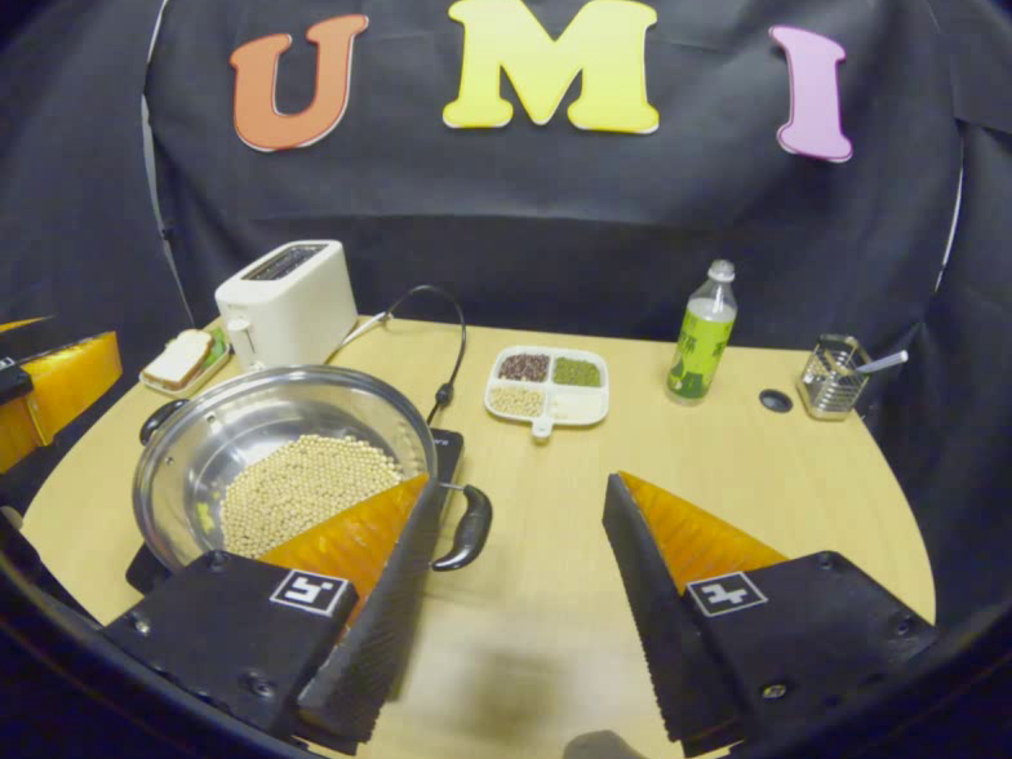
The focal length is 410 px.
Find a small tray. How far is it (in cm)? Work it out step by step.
Location: (571, 404)
Edge pixels: (484, 392), (608, 392)
Apparent size = 608 - 484 = 124 px
True size ≈ 16.1 cm
Depth = focal length × true size / apparent size = 410 × 16.1 / 124 = 53.2 cm
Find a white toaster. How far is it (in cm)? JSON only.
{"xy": [284, 301], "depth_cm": 45.5}
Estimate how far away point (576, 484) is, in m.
0.411
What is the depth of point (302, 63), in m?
0.522
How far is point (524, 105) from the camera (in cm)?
58.5
